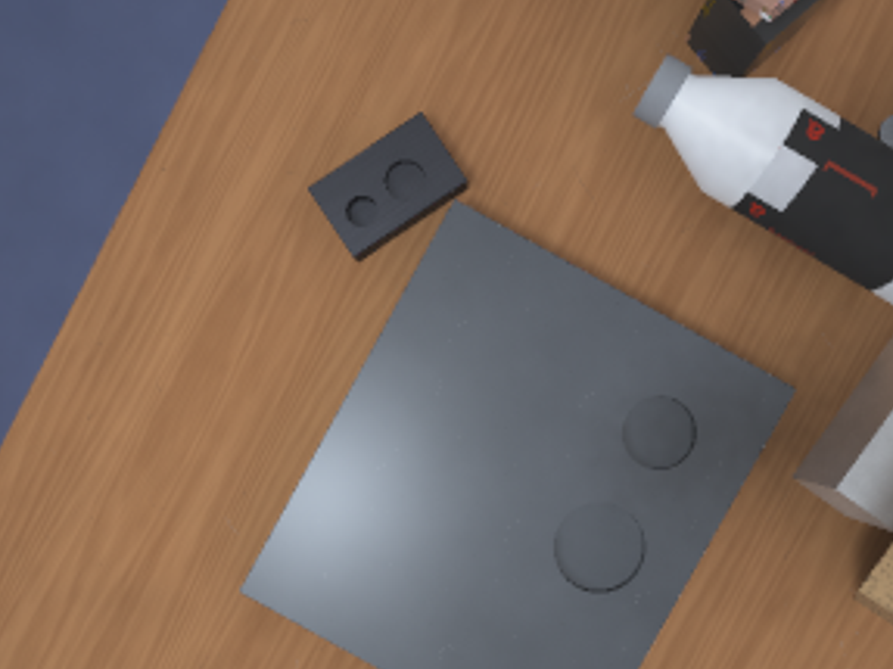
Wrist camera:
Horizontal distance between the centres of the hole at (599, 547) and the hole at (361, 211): 7.9 inches
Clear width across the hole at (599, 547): 1.7 inches
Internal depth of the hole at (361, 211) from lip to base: 0.3 inches
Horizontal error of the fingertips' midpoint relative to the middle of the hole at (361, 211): 6.8 inches
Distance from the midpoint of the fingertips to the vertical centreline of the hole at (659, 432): 3.5 inches
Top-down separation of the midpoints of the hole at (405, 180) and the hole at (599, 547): 8.0 inches
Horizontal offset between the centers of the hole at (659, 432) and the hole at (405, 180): 6.8 inches
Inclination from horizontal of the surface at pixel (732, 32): 89 degrees
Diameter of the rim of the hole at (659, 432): 1.4 inches
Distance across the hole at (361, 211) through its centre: 0.6 inches
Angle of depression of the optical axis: 84 degrees
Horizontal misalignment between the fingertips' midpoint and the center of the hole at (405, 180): 7.1 inches
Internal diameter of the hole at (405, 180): 0.8 inches
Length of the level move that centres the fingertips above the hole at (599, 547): 1.8 inches
